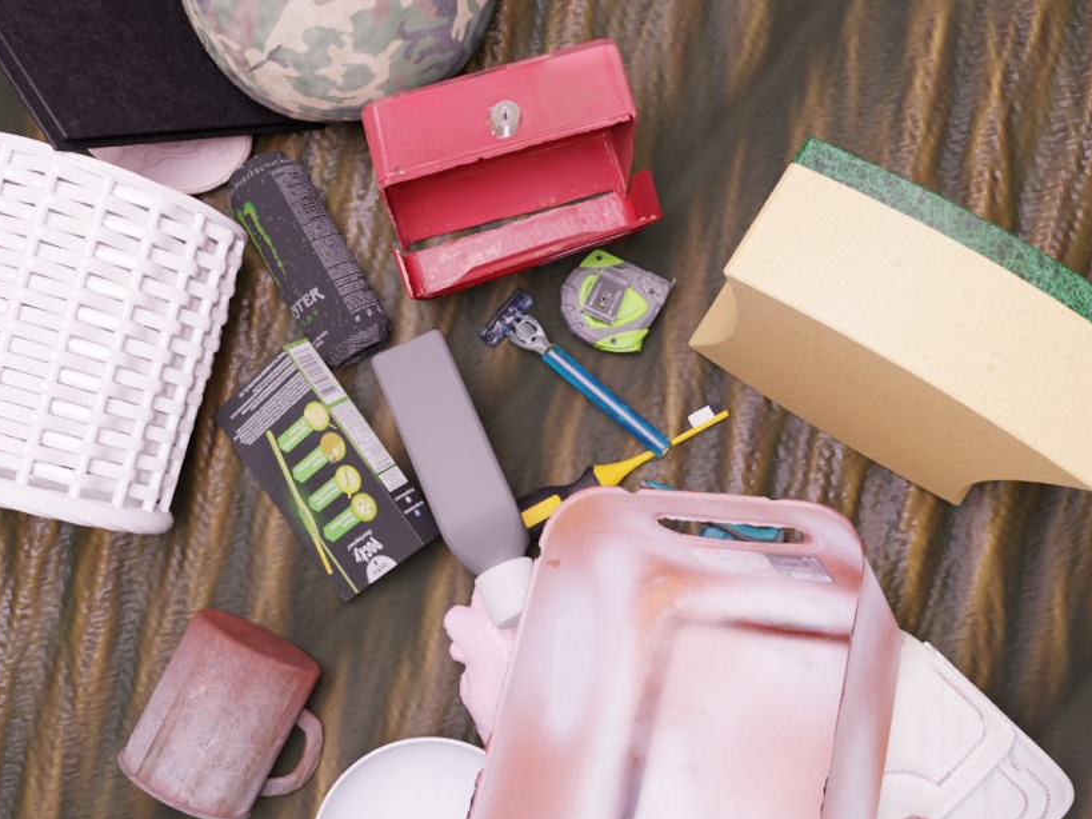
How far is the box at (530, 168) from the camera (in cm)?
73.8
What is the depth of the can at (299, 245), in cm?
77.8
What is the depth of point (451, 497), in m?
0.71
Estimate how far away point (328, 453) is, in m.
0.76
